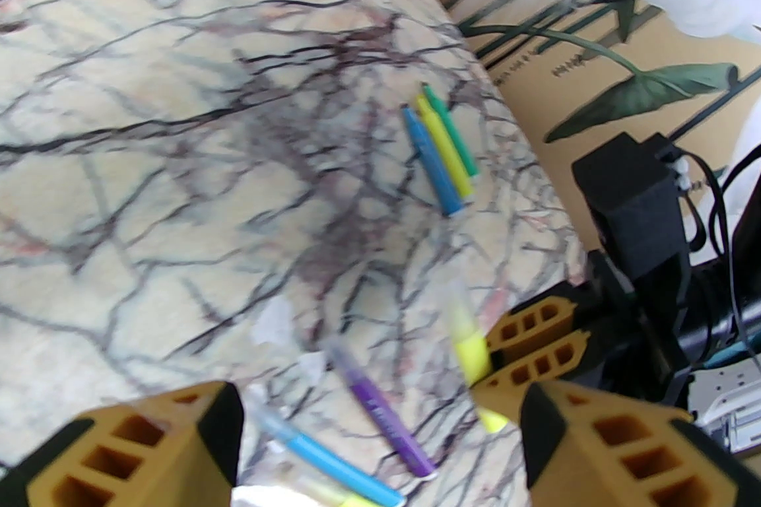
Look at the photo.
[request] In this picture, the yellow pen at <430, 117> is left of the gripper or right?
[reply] right
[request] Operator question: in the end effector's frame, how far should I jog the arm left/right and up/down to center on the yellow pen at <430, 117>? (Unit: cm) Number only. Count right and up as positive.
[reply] (6.8, -5.8)
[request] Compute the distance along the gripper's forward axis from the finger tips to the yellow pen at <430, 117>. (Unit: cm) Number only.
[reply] 36.7
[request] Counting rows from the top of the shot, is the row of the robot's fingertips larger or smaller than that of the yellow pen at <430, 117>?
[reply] larger
